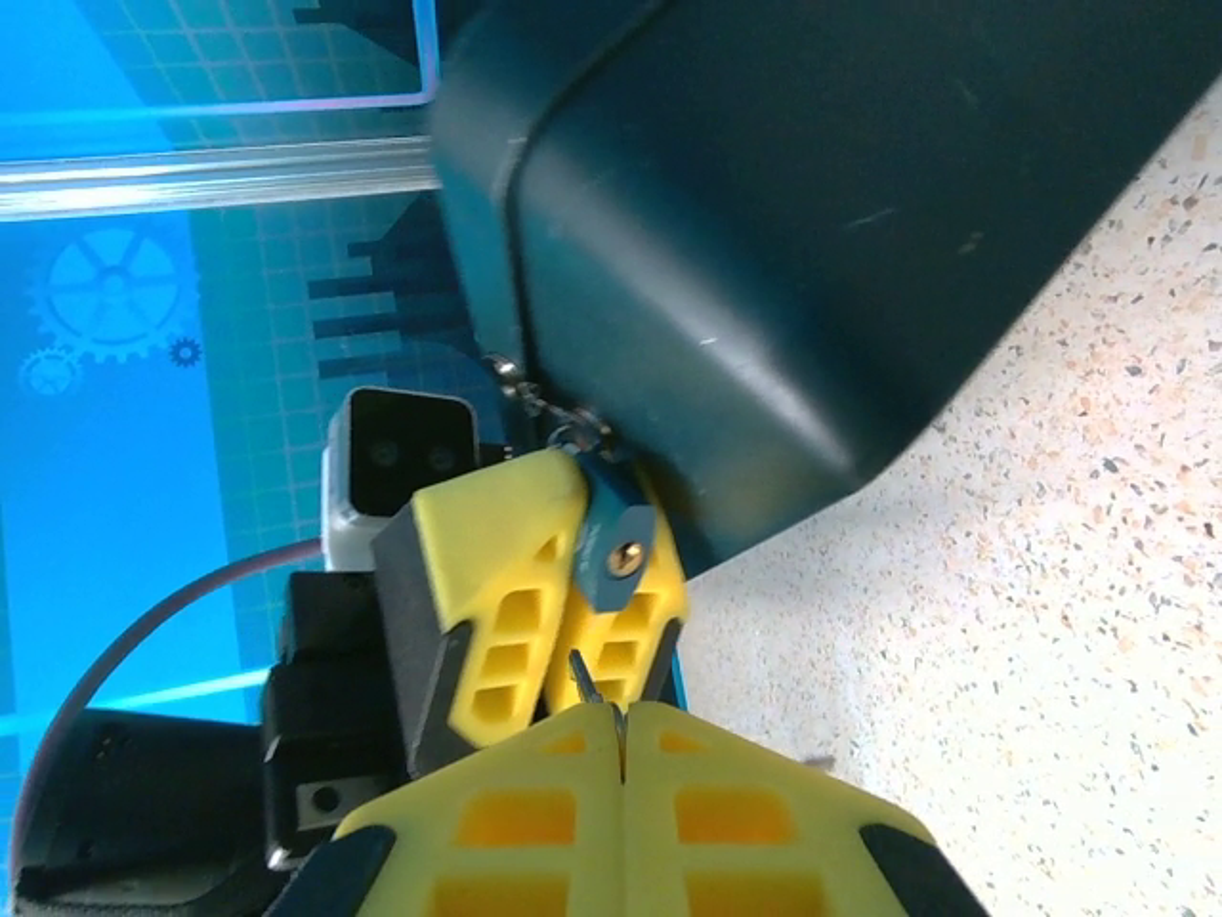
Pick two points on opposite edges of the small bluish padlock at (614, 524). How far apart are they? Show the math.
True span ~ 3.1 cm
Opposite edges: (613, 610), (616, 457)
Span in the image = sqrt((616 - 613)**2 + (610 - 457)**2) = 153 px
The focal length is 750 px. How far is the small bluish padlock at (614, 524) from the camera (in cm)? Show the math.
Distance from the camera = focal length * true span / span in the image = 750 * 3.1 / 153 = 15.2 cm
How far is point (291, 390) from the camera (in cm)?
75.3
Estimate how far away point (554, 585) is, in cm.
15.1
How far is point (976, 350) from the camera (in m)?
0.093
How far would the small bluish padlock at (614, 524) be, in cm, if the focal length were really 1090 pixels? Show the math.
Distance from the camera = focal length * true span / span in the image = 1090 * 3.1 / 153 = 22.1 cm
